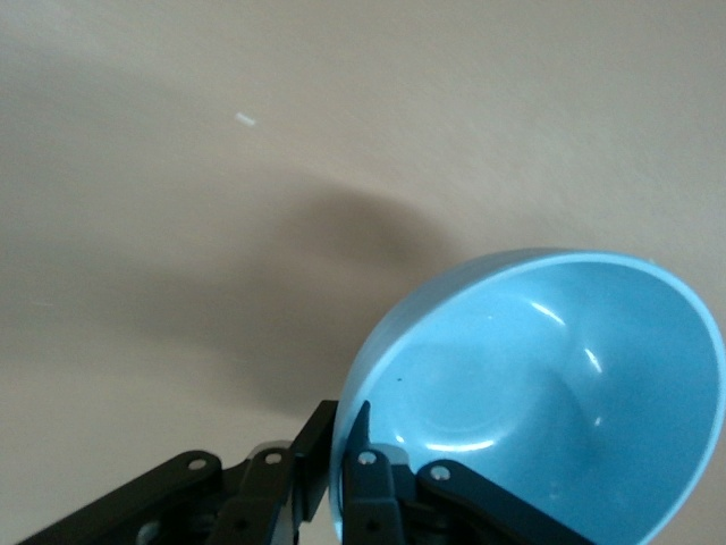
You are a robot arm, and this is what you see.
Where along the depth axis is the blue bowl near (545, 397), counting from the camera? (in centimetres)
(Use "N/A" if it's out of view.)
18.5
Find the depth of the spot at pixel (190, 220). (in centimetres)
21.4
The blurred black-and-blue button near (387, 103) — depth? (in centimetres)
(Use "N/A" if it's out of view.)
N/A
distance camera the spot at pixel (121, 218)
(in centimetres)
20.9
